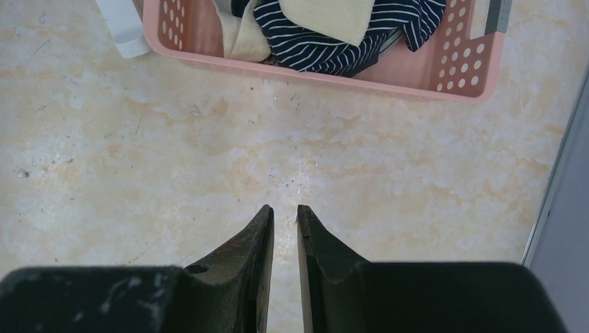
> How far apart are the pink perforated basket seen at x=472, y=69 and the surface at x=495, y=62 in real space, point to point? Tell me briefly.
Best guess: 0.020 m.
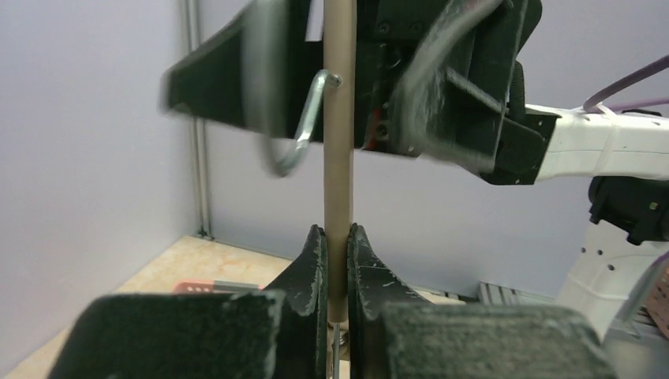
> How far apart are the surface at x=283, y=182 and the surface at x=242, y=54 in real space, point to point? Tell me briefly.
Best guess: 0.710 m.
